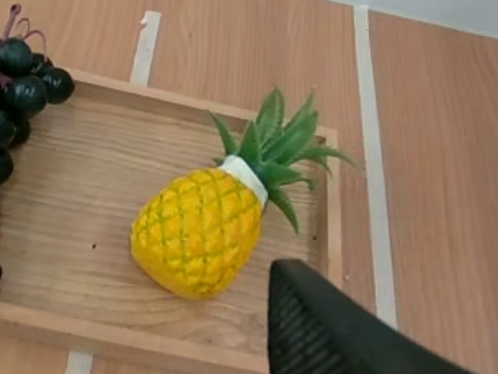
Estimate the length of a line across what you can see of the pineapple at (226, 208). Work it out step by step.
Physical size ≈ 12.9 cm
Edges: (164, 288), (313, 99)
Size in the image = sqrt((313 - 164)^2 + (288 - 99)^2) = 241 px
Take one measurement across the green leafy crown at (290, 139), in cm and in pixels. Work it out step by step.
Physical size ≈ 4.5 cm
Edges: (253, 173), (318, 115)
Size in the image = sqrt((318 - 253)^2 + (173 - 115)^2) = 87 px
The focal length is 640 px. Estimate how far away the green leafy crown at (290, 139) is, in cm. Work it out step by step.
Distance from the camera = focal length * physical size / size in the image = 640 * 4.5 / 87 = 33.1 cm
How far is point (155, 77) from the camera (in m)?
0.44
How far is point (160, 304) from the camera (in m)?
0.34
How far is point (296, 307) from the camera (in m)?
0.10
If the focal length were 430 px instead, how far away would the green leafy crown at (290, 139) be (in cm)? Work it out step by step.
Distance from the camera = focal length * physical size / size in the image = 430 * 4.5 / 87 = 22.2 cm
